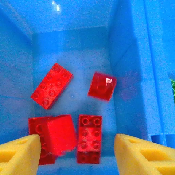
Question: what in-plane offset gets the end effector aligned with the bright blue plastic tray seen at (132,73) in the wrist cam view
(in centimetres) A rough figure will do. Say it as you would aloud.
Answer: Right: five centimetres / up: three centimetres.

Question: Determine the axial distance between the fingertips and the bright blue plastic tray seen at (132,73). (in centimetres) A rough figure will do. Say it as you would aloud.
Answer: Five centimetres.

